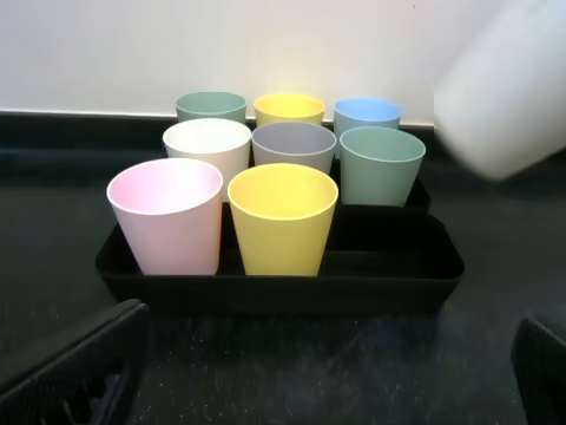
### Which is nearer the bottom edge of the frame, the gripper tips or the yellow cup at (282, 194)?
the gripper tips

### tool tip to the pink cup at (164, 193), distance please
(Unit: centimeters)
23.0

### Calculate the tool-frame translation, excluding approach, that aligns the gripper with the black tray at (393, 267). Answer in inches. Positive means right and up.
[2.3, -4.7]

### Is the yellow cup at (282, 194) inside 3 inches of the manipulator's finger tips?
no

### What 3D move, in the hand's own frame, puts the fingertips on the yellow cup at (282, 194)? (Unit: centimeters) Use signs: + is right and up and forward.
[-3.6, -4.4, 19.7]

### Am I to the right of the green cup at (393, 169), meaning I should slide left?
no

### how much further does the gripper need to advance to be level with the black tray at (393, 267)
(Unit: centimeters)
21.5

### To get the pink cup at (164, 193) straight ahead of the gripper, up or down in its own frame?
down

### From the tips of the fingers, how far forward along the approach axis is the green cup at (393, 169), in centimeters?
24.5

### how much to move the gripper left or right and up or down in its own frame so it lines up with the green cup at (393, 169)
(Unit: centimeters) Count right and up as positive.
[5.3, -3.9]

